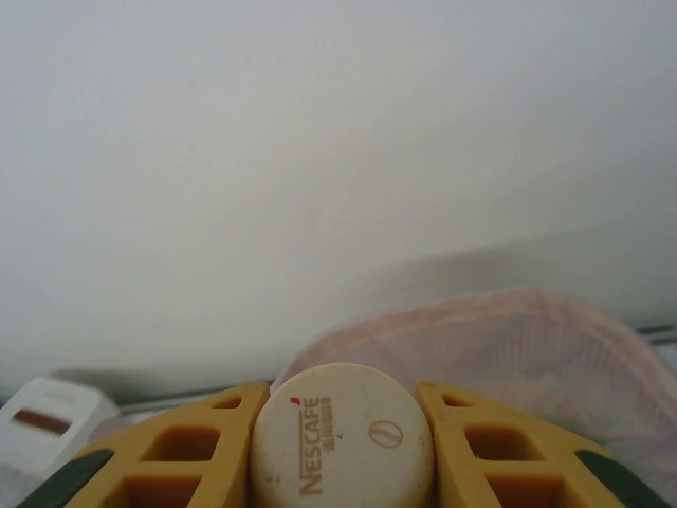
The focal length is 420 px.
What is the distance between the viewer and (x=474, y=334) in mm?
340

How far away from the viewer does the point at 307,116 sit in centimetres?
40.6

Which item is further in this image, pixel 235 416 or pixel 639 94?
pixel 639 94

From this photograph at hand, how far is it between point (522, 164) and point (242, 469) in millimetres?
443

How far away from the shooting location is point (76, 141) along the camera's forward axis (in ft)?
1.418

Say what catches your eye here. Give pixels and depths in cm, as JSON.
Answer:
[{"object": "liner", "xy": [518, 339], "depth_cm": 32.8}]

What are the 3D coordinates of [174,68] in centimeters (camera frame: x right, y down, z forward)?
(-15.2, -17.0, 38.0)

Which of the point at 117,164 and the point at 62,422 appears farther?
the point at 62,422

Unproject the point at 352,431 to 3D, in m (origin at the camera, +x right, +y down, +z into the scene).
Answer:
(0.002, 0.029, 0.068)

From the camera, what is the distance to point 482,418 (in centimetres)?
7.3

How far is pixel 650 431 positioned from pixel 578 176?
11.06 inches

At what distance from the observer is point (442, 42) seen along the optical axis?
358mm

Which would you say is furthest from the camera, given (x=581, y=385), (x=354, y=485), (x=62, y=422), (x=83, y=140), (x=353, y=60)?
(x=62, y=422)

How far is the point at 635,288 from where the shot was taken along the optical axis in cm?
54.5

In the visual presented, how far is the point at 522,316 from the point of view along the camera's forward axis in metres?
0.314

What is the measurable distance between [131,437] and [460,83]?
39.2cm

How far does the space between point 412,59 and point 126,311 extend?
1.695ft

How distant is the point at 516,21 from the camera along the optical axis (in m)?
0.345
